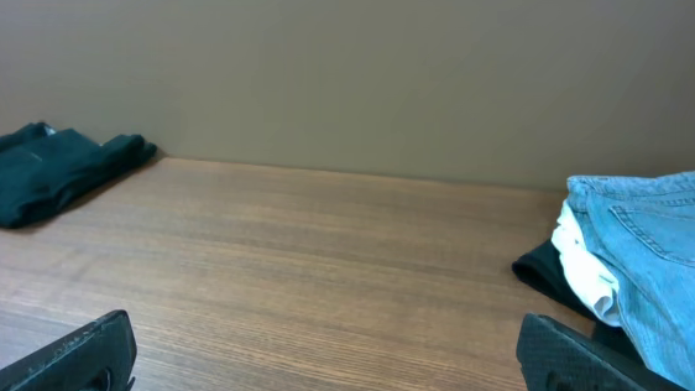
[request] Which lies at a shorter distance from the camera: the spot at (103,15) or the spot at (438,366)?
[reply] The spot at (438,366), it seems.
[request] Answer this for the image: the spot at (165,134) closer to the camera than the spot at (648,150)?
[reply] No
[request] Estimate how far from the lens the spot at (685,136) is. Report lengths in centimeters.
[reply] It's roughly 52 centimetres from the lens.
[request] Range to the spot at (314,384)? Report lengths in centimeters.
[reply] Looks like 30 centimetres.
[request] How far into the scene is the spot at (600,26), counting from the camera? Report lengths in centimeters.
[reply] About 48 centimetres.
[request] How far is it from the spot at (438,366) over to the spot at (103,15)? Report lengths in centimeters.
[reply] About 69 centimetres apart.
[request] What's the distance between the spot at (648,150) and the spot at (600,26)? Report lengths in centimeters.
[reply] I get 18 centimetres.
